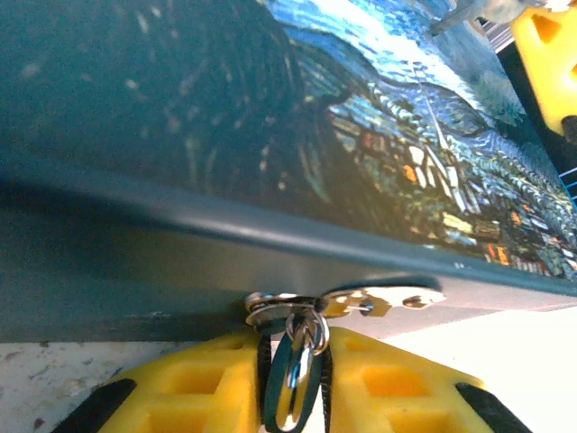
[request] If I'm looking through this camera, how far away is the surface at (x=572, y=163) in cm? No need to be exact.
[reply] Somewhere near 50 cm.
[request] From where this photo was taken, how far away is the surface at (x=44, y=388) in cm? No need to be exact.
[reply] 7 cm from the camera.
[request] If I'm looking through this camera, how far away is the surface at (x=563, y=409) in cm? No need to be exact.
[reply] It's about 20 cm away.
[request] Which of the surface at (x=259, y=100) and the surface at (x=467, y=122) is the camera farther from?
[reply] I think the surface at (x=467, y=122).
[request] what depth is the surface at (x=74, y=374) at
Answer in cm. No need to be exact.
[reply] Maybe 8 cm.
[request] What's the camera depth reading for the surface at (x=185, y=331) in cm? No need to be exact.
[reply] Depth: 8 cm.
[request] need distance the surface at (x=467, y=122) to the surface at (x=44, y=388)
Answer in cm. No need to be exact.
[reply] Estimated: 11 cm.
